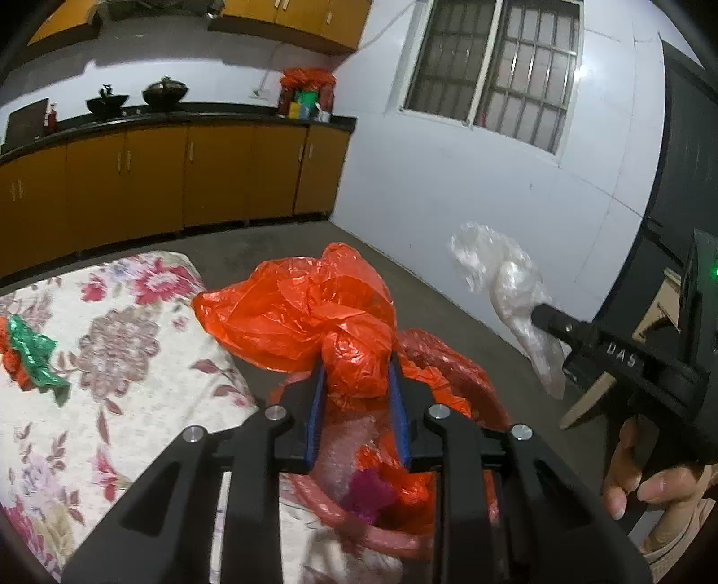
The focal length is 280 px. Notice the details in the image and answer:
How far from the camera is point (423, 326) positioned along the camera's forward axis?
1283mm

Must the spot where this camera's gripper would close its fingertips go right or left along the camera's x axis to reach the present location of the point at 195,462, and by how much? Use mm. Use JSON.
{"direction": "left", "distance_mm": 42}

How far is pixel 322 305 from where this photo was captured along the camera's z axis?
126mm

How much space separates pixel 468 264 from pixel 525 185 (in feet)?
4.11

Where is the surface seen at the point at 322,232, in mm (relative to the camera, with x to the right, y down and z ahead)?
(-251, -443, 1965)

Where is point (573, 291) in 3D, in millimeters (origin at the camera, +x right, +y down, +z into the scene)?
(1022, -8, 1011)

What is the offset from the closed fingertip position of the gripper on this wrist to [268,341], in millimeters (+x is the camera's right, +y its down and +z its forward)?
(-41, -13, -9)

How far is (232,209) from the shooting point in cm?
157.6

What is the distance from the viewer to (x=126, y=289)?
309 mm

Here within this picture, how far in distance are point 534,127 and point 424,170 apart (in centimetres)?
74.0

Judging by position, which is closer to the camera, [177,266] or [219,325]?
[219,325]

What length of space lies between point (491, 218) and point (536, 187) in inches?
11.79

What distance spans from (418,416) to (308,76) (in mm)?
2335

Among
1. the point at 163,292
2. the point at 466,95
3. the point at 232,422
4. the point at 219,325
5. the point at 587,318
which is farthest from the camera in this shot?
the point at 466,95

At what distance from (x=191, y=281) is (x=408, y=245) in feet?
4.80

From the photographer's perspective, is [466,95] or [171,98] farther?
[466,95]

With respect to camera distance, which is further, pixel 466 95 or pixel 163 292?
pixel 466 95

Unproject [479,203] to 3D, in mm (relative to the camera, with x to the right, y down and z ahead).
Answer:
(639, -471, 1296)

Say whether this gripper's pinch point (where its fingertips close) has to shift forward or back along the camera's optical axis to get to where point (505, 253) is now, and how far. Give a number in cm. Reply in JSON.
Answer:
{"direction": "forward", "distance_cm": 5.1}

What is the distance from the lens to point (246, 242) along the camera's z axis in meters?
1.58

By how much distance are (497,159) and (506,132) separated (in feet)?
1.02

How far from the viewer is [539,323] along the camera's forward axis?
161 mm

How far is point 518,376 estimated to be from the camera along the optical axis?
1101 millimetres

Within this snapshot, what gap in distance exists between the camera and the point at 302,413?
7.9cm

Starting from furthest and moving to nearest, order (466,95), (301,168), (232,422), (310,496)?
(301,168) → (466,95) → (232,422) → (310,496)

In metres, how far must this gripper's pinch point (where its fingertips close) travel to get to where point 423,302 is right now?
1.39

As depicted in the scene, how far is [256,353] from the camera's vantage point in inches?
4.91
